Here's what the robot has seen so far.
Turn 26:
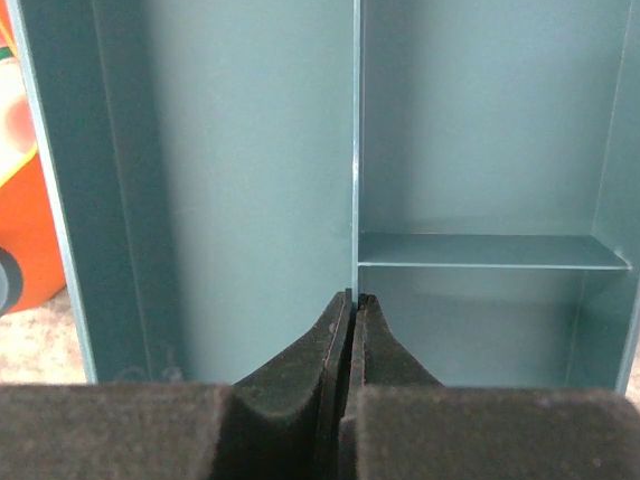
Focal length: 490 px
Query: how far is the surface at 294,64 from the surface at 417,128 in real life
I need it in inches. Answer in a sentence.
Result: The Euclidean distance from the surface at 417,128 to the surface at 294,64 measures 1.6 inches.
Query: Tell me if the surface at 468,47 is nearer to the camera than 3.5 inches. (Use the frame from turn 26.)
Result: no
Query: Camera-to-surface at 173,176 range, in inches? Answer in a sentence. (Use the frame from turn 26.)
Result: The distance between the lens and the surface at 173,176 is 6.1 inches.
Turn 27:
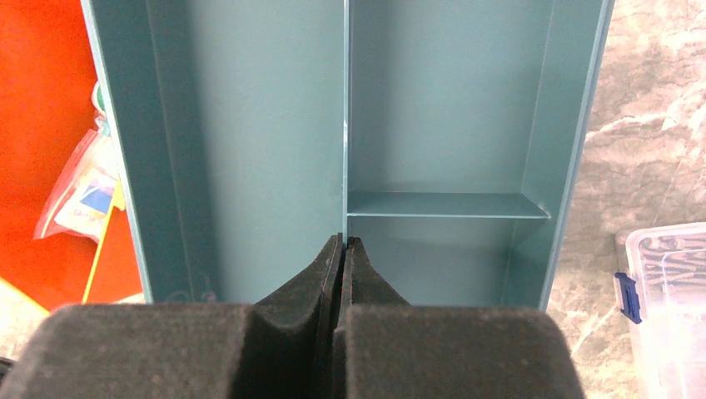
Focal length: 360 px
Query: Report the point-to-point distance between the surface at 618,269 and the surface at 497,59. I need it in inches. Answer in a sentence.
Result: The distance separating the surface at 618,269 and the surface at 497,59 is roughly 8.1 inches.
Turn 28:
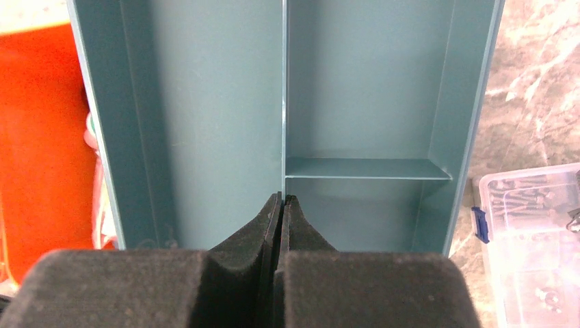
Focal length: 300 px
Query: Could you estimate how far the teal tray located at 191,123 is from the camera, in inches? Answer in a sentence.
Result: From the look of it, the teal tray located at 191,123 is 5.7 inches from the camera.
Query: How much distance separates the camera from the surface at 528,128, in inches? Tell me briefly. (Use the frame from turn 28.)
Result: The depth of the surface at 528,128 is 10.7 inches.
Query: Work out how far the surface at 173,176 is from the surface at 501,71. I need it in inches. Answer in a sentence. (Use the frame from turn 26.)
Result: The direct distance between the surface at 173,176 and the surface at 501,71 works out to 4.0 inches.
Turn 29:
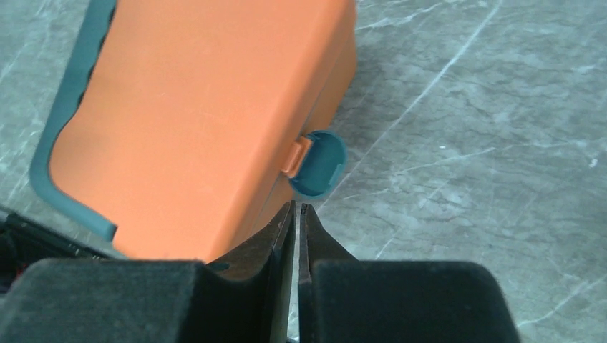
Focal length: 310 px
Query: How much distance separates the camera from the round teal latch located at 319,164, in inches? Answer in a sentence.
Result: Seen from the camera, the round teal latch located at 319,164 lies at a depth of 8.4 inches.
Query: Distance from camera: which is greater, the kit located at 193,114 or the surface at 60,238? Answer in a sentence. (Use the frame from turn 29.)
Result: Of the pair the kit located at 193,114 and the surface at 60,238, the one farther out is the surface at 60,238.
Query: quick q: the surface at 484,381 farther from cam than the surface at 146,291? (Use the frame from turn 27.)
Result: no
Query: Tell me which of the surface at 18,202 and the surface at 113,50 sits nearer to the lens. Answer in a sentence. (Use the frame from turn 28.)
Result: Comparing how far the surface at 18,202 and the surface at 113,50 are from the camera, the nearer is the surface at 113,50.
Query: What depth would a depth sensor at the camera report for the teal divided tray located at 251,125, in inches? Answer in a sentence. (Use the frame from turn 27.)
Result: The teal divided tray located at 251,125 lies at roughly 5.7 inches from the camera.
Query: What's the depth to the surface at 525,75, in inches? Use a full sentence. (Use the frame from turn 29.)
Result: The distance between the camera and the surface at 525,75 comes out to 11.1 inches.
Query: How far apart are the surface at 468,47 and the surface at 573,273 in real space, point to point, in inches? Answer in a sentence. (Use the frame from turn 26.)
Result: The surface at 468,47 and the surface at 573,273 are 3.0 inches apart.
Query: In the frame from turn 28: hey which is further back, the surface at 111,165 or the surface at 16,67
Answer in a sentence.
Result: Comparing the surface at 16,67 and the surface at 111,165, the more distant object is the surface at 16,67.
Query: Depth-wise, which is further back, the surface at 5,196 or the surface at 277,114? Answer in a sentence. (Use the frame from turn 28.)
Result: Checking the surface at 5,196 against the surface at 277,114, the farther from the camera turns out to be the surface at 5,196.
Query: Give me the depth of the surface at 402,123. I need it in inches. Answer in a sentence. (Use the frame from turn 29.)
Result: Relative to the camera, the surface at 402,123 sits at a depth of 12.0 inches.
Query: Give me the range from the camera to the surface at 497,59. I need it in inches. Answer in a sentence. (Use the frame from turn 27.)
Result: Looking through the camera, the surface at 497,59 is about 5.4 inches away.
